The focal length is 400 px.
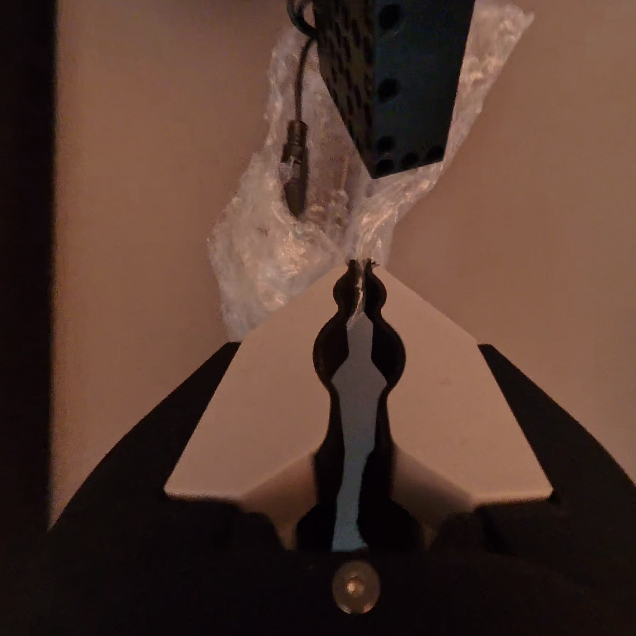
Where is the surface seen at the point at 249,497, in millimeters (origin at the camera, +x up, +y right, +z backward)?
(-28, -10, -66)

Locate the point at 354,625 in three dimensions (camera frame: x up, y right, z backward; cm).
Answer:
(-3.5, 0.5, -4.7)

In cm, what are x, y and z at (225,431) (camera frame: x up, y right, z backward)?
(-2.1, -1.6, -7.6)

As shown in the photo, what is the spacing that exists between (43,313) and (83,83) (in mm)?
131

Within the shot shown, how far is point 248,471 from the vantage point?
69 millimetres

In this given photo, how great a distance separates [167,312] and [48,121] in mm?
126

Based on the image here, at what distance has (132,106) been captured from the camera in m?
0.22

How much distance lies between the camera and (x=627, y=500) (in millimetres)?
59

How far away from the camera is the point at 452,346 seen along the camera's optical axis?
0.300 feet

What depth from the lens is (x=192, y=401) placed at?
8.3 centimetres

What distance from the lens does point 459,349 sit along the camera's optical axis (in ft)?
0.30

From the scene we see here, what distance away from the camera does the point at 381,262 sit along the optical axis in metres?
0.18

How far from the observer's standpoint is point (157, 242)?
0.659ft

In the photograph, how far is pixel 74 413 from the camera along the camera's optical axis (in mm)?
183

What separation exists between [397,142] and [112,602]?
0.12m
